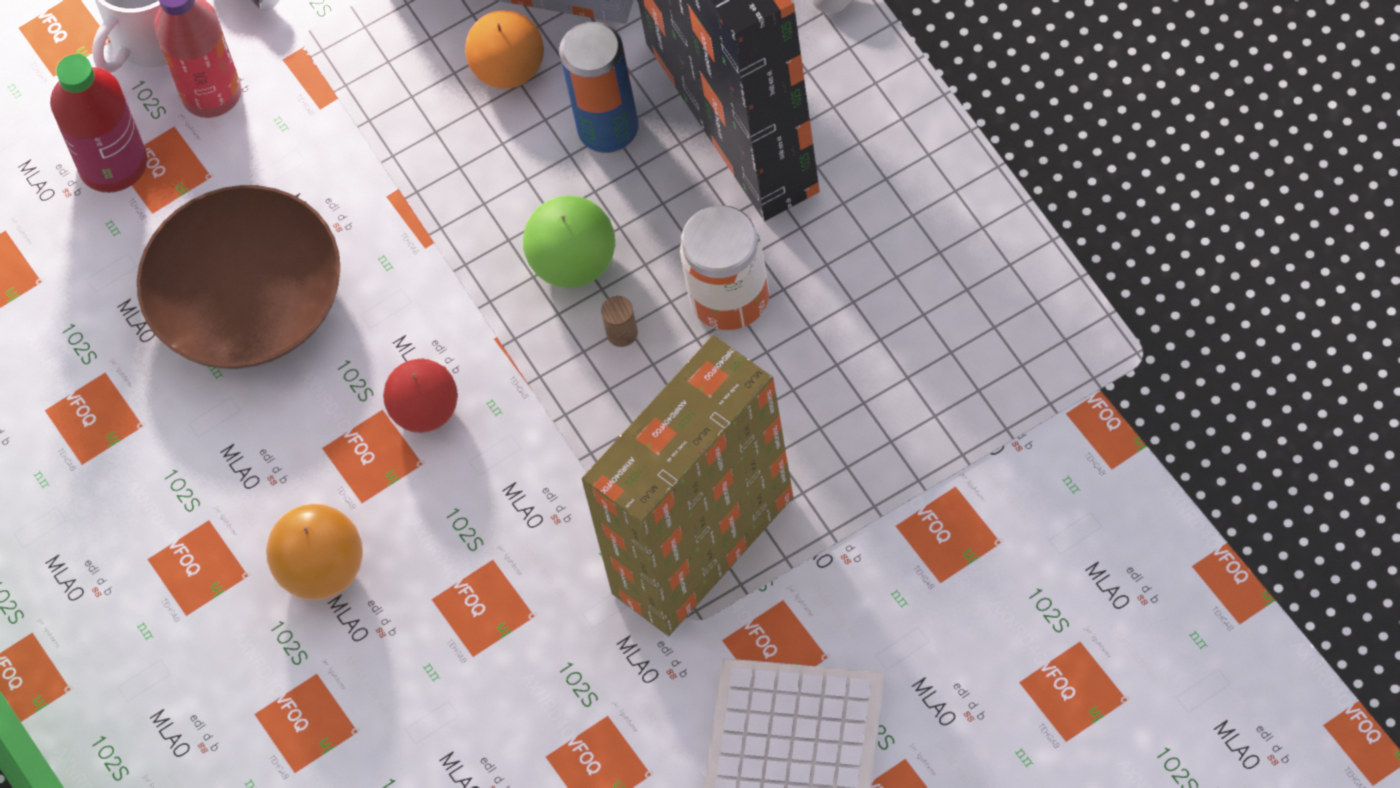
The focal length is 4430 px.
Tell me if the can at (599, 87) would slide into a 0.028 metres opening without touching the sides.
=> no
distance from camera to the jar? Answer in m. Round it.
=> ~3.6 metres
